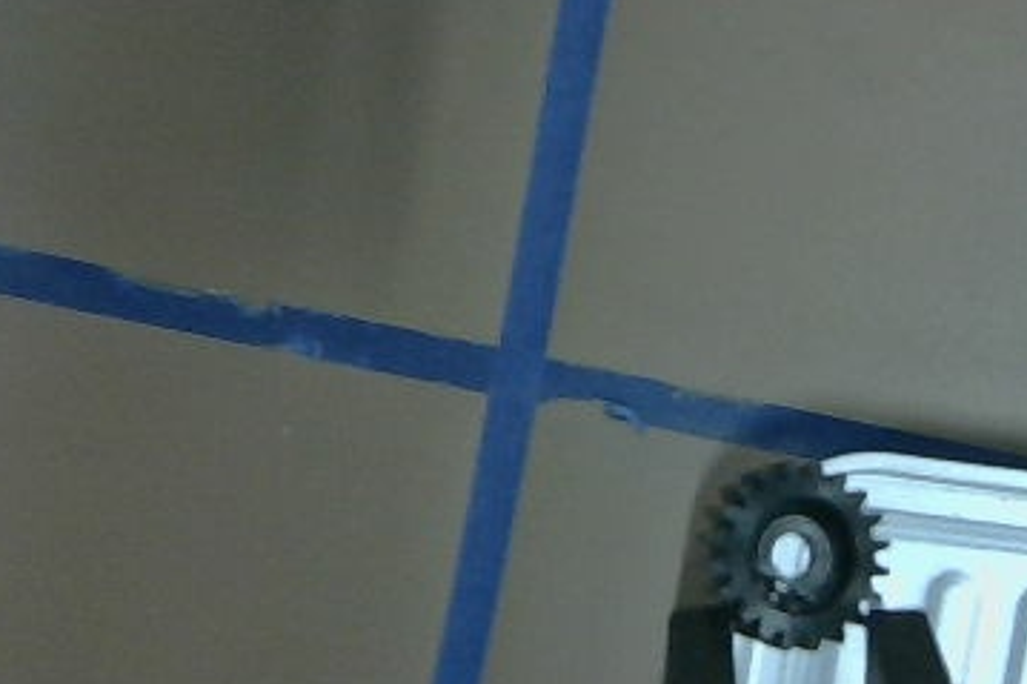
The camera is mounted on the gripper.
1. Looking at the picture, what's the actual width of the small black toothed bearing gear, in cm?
2.2 centimetres
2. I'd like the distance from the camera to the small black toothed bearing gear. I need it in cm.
17.0 centimetres
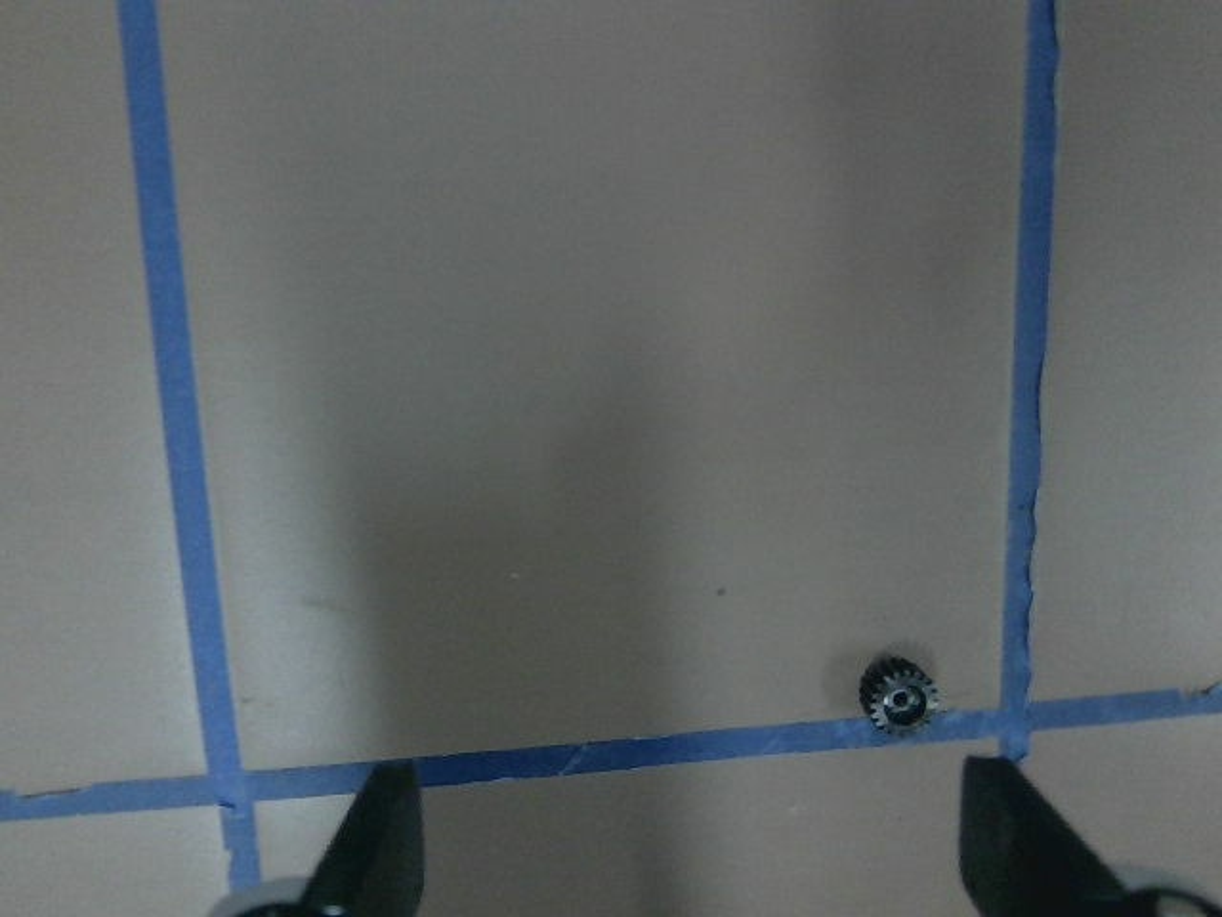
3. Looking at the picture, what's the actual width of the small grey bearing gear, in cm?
2.5 centimetres
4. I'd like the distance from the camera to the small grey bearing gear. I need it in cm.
27.2 centimetres
